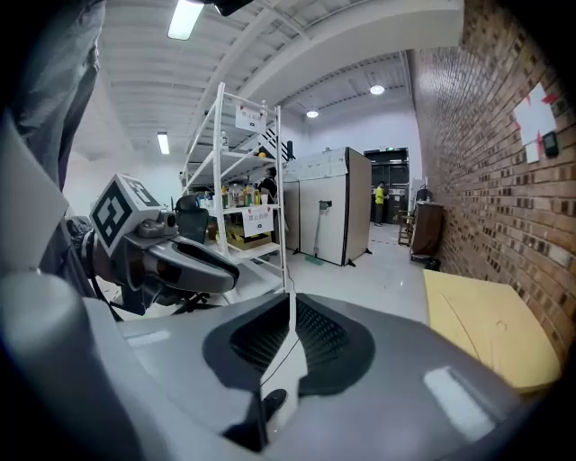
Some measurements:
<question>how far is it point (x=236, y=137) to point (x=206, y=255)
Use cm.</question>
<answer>174.7</answer>
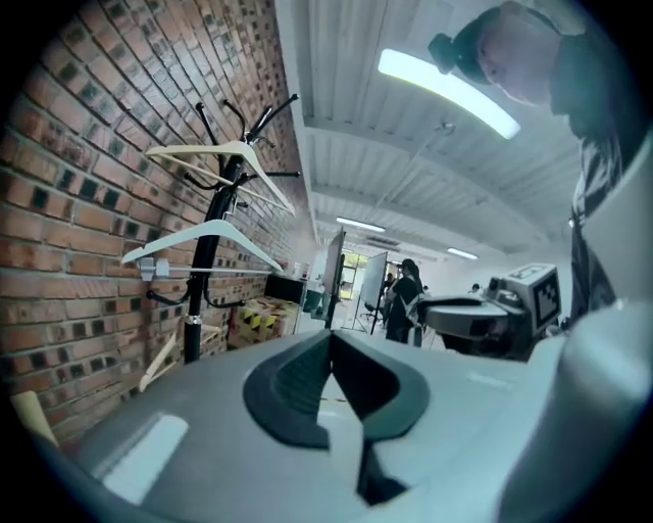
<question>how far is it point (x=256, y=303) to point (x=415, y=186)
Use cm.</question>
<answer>282.8</answer>
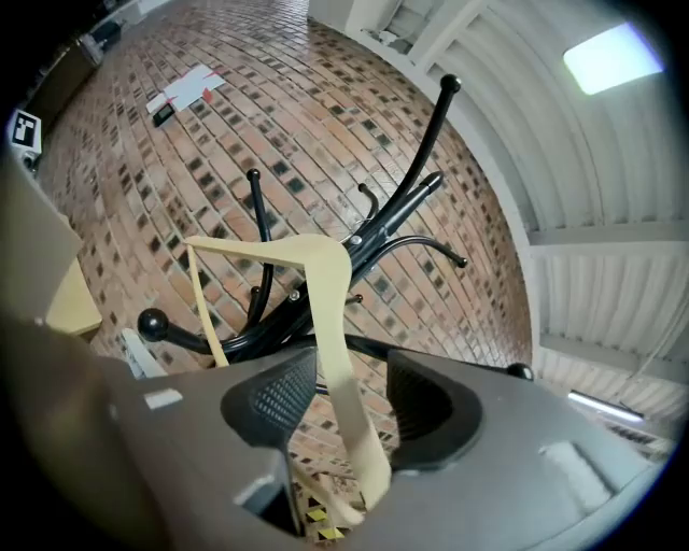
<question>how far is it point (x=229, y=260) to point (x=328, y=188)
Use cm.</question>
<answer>33.8</answer>
